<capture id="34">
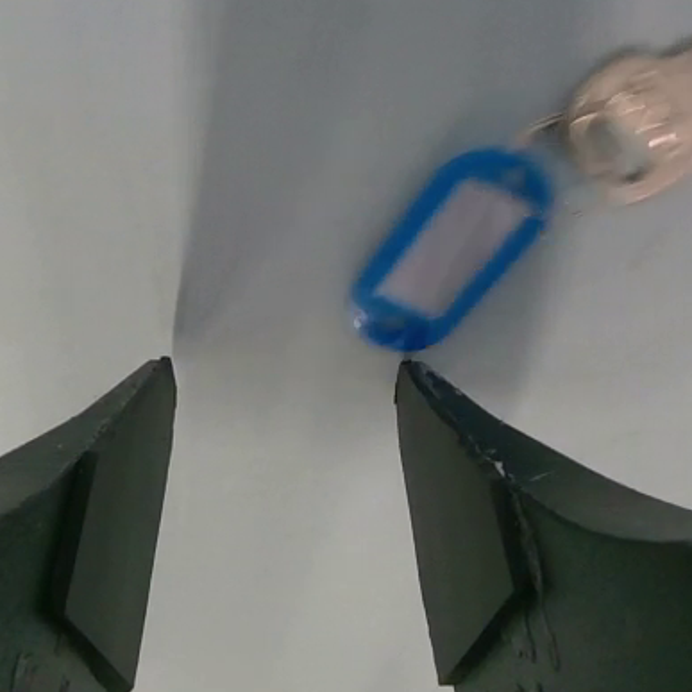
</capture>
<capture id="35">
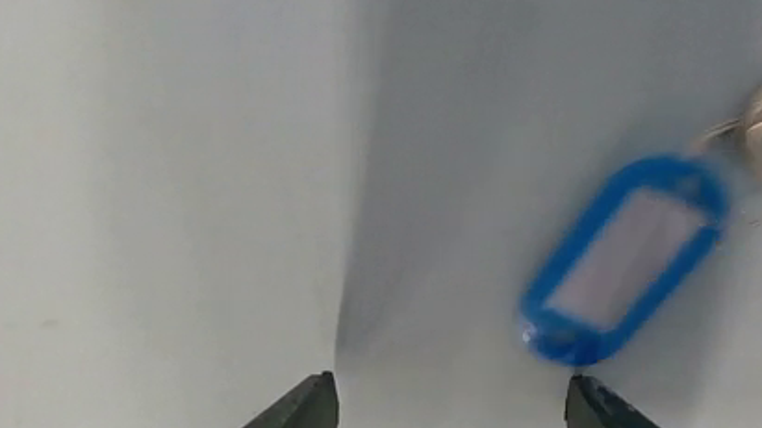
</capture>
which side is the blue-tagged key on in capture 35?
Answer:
Right
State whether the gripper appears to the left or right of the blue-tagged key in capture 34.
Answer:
Left
